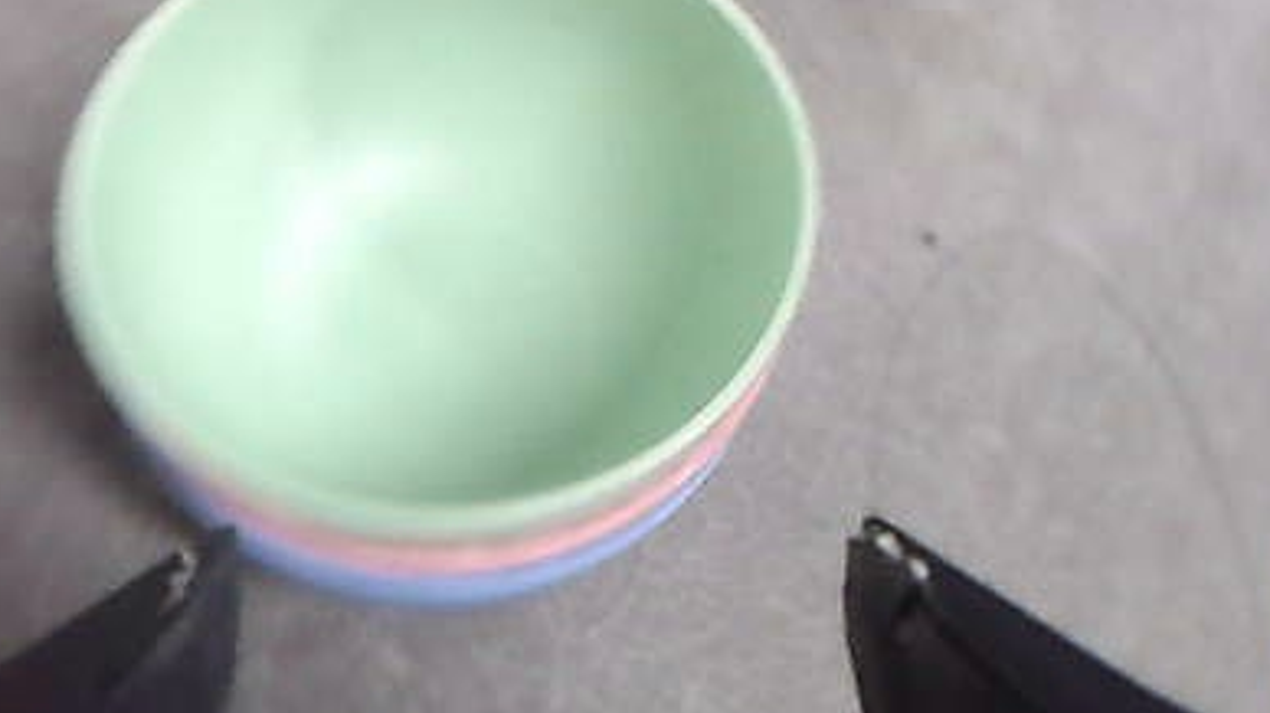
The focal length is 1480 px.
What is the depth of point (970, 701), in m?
0.105
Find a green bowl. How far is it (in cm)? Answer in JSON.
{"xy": [440, 191], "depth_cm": 39.2}
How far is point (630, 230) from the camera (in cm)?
36.2
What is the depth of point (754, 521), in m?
0.395
